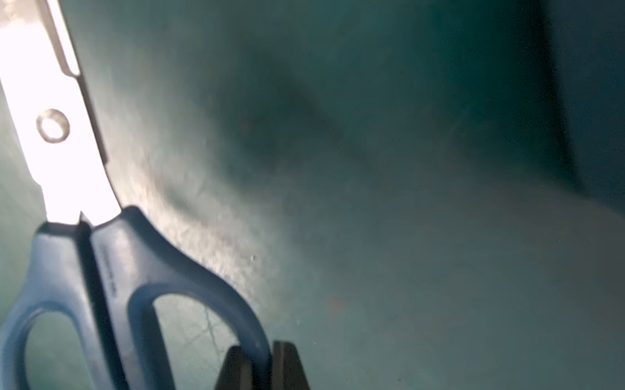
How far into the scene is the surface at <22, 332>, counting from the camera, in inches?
3.1 inches

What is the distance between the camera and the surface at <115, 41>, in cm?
14.0 centimeters

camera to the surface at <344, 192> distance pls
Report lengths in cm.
18.2 centimeters

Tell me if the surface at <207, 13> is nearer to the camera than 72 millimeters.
no

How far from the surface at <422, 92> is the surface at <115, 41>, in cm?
13.7 centimeters

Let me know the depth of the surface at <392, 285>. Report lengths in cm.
20.1 centimeters

